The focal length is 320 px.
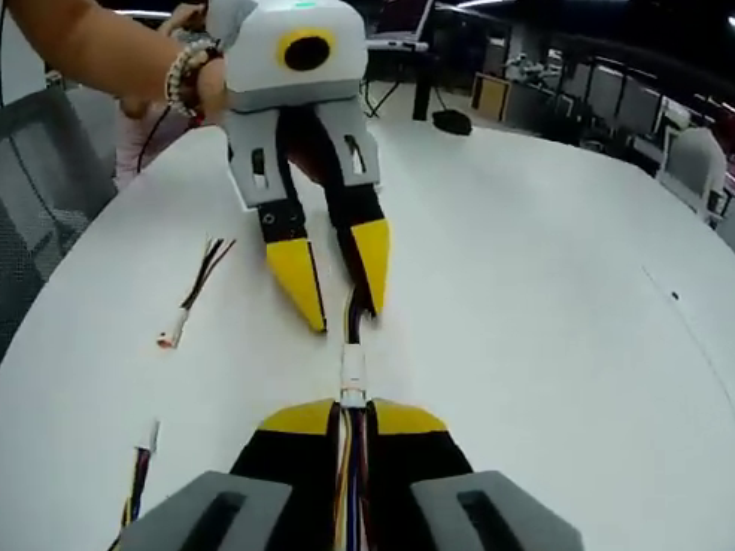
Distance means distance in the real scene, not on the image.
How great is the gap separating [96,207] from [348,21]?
1.146ft

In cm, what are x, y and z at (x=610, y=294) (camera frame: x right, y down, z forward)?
(20.7, 1.8, 21.0)

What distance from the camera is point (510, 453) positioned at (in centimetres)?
12.0

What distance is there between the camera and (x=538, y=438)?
0.409 feet

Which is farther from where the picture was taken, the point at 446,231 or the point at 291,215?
the point at 446,231

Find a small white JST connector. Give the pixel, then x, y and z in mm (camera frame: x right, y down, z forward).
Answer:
(352, 378), at (-6, 47, 138)

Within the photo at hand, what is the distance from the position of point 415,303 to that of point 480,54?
18.771 ft

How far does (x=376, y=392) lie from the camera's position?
14.4cm

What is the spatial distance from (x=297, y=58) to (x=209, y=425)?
0.178m

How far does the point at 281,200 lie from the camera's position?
0.498 ft

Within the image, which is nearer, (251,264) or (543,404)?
(543,404)

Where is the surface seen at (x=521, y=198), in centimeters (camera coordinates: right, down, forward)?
(17.8, -8.6, 32.6)

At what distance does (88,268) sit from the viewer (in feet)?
0.607

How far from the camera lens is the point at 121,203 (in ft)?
0.876

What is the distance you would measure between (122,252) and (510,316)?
29.8cm

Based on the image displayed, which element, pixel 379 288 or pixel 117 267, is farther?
pixel 117 267

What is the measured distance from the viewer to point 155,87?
7.18 inches

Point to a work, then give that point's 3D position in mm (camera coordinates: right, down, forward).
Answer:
[134,490], at (-99, 97, 85)

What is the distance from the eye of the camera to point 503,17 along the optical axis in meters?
3.582
